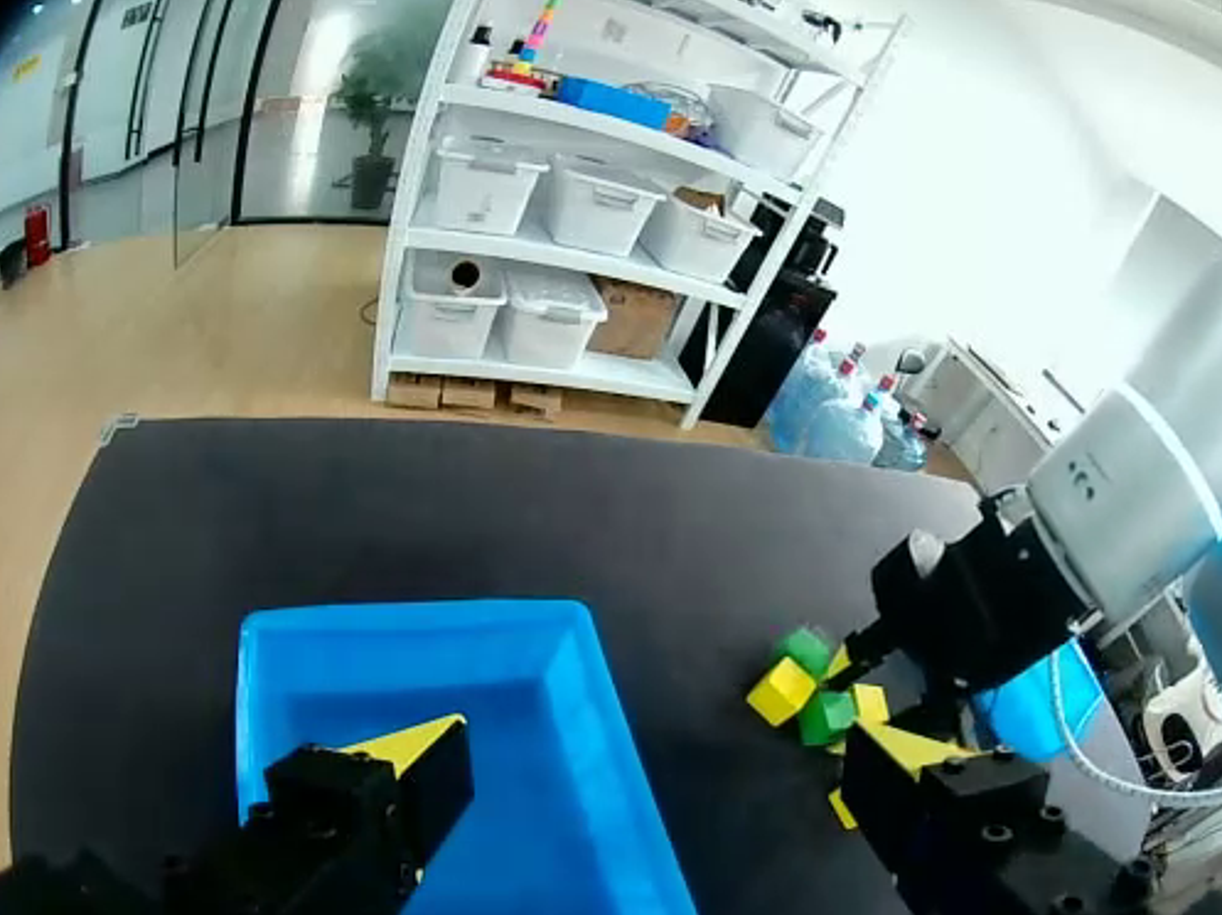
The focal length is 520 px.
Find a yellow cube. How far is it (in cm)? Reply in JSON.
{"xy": [788, 685], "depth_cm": 32.5}
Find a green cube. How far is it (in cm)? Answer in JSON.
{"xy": [824, 716], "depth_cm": 31.9}
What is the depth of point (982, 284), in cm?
246.7
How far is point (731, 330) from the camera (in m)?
1.621
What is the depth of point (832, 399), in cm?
178.6
